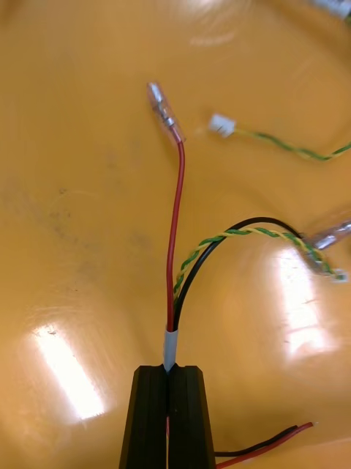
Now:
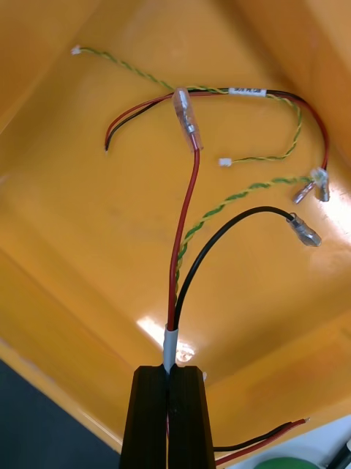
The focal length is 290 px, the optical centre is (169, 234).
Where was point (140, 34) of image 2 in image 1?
out of view
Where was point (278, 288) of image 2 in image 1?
[229, 379]
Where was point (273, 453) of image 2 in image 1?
out of view
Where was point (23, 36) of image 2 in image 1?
out of view
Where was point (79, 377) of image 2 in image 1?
out of view
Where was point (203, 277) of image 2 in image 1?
[111, 323]
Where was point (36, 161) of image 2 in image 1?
out of view
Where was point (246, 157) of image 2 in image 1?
[263, 133]
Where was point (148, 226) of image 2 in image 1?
[39, 196]
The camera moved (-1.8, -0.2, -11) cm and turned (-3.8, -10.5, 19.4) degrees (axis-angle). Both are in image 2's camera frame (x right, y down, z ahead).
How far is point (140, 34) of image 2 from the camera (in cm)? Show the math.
Same point in image 1: out of view, so can't triangulate
Depth by eye ≈ 18.8 cm
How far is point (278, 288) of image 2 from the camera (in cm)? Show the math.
Same point in image 1: (229, 379)
Lens distortion: small
With the camera's turn undone = (229, 379) rotated by (3.8, 10.5, -19.4) degrees = (328, 327)
Shift in x = 328 - 278 = 50 px
Pixels from centre = 328 - 169 = 159 px
Depth = (focal length · move right - pixels from centre · move ahead) / shift = (290 · (-1.8) - 159 · (-11)) / 50 = (-522 - (-1749)) / 50 = 1227 / 50 = 24.5 cm
